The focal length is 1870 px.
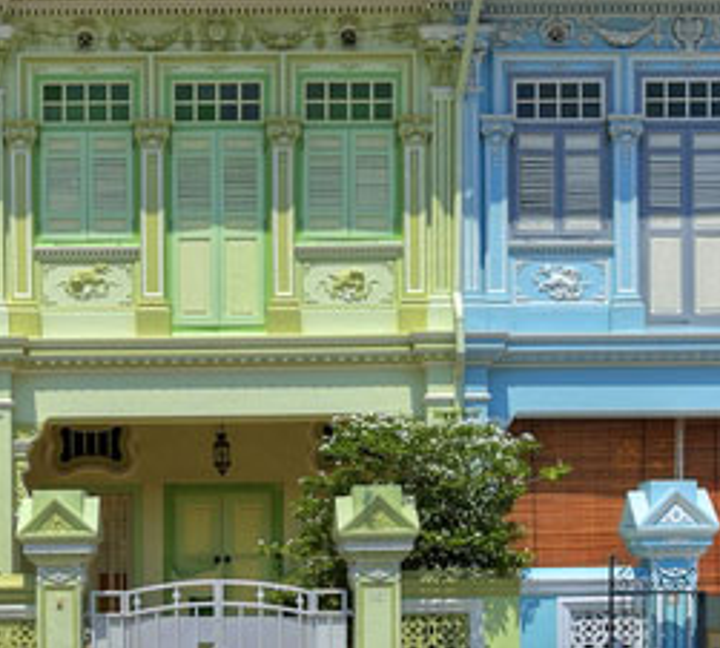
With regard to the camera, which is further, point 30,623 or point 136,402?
point 136,402

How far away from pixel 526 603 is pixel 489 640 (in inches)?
15.2

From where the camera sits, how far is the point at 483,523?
15074mm

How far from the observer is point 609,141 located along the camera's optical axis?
17.9m

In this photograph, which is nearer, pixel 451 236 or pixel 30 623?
pixel 30 623

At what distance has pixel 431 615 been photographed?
1395 centimetres

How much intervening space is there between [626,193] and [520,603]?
5.33m

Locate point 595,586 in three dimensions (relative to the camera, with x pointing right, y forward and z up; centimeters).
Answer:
(170, 1389, -190)

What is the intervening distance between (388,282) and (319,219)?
2.91ft

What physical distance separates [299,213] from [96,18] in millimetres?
2669

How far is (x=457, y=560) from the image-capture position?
14.4 meters

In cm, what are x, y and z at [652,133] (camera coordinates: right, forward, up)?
(279, 1796, 183)

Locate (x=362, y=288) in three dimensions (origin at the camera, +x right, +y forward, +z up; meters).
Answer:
(0.03, 17.81, 0.34)

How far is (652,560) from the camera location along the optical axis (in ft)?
46.5

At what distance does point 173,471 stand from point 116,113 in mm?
4049

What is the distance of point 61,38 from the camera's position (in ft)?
56.9

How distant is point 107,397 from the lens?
17.6 metres

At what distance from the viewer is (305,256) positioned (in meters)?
17.7

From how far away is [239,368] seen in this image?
17.7 metres

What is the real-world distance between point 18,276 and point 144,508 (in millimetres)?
3291

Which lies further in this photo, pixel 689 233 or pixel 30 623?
pixel 689 233
